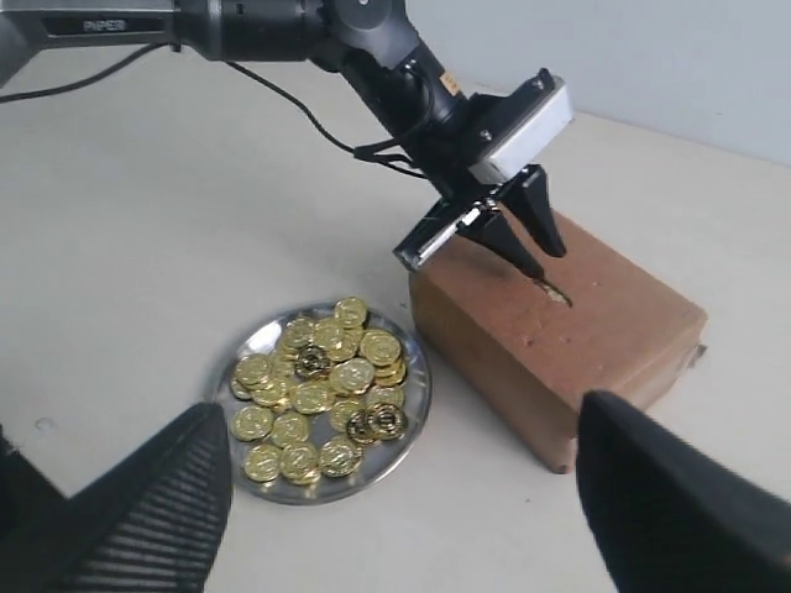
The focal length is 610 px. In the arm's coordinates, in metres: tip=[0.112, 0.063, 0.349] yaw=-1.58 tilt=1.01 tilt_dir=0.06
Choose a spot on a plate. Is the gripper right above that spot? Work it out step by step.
Plate: pixel (383, 457)
Where the gripper would land: below the picture
Gap right in the picture ≈ -0.043 m
Gap up in the picture ≈ 0.144 m
Picture right, in the arm's axes = (cos(yaw), sin(yaw)) = (cos(-1.58), sin(-1.58)) = (-0.009, -1.000)
Picture up, in the arm's axes = (-sin(yaw), cos(yaw)) = (1.000, -0.009)
Move = gap right × picture right + gap up × picture up = -0.043 × (-0.009, -1.000) + 0.144 × (1.000, -0.009) = (0.144, 0.042) m
Target = tip + move = (0.112, 0.063) + (0.144, 0.042) = (0.256, 0.105) m
Distance to move = √(0.144² + 0.042²) = 0.150 m
Lined up (within 0.02 m)? 0.150 ≥ 0.02, so no
